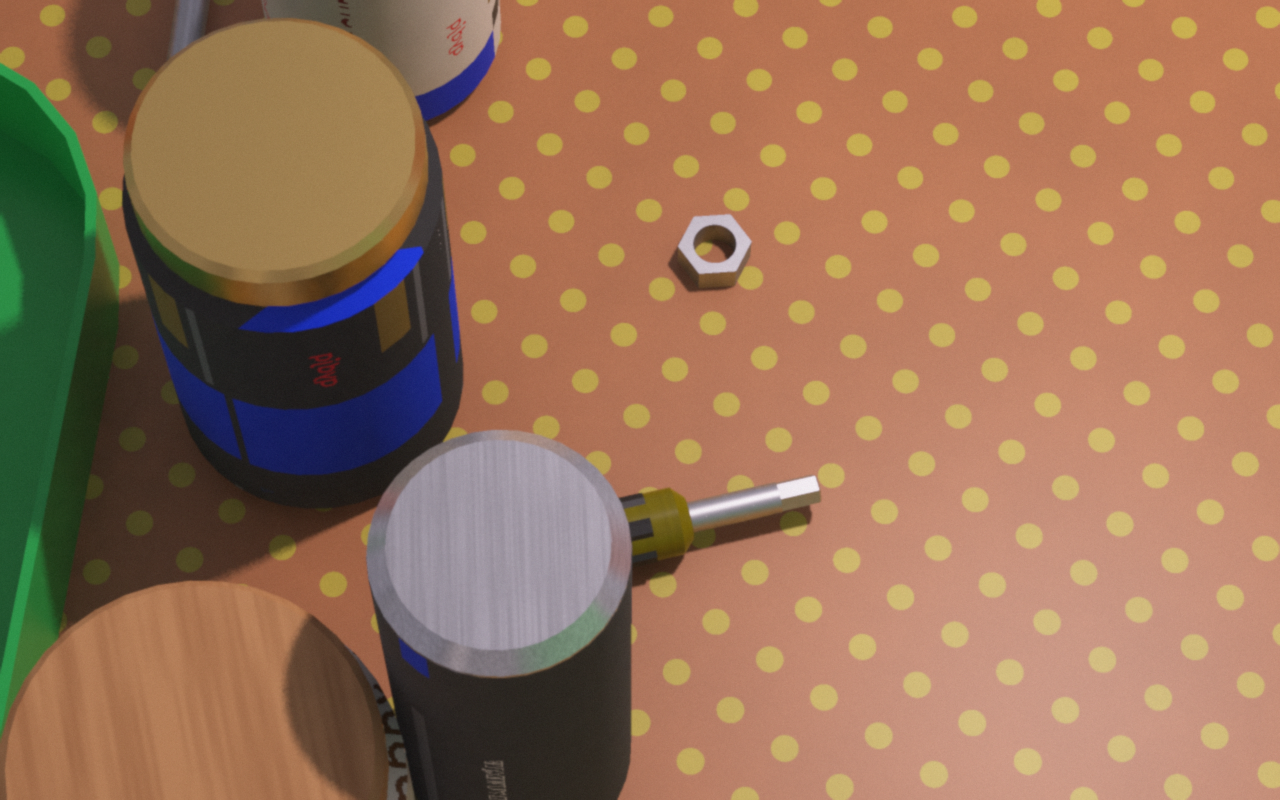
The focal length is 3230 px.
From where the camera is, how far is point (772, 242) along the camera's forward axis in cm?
82.0

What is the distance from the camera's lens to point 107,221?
2.696 ft

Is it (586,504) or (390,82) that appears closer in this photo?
(586,504)

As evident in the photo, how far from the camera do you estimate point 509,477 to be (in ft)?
2.125

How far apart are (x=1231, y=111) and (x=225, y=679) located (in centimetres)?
31.9

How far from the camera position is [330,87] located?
695mm

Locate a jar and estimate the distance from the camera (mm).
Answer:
[296, 259], 678 mm

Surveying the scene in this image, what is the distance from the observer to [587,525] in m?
0.643

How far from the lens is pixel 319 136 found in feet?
2.263

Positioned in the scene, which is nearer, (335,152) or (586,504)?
(586,504)

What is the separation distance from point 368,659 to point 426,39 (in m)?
0.152

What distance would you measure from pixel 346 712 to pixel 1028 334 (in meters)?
0.227

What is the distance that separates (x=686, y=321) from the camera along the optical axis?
31.92 inches

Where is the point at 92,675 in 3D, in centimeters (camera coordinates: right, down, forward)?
(-11.4, 5.7, 67.2)

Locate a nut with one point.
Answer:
(718, 232)

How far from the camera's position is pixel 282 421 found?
736mm

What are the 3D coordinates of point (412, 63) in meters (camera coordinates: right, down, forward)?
(-0.056, -0.083, 0.800)

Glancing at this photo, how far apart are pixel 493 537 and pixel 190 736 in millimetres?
80

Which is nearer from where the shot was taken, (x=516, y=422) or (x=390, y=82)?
(x=390, y=82)
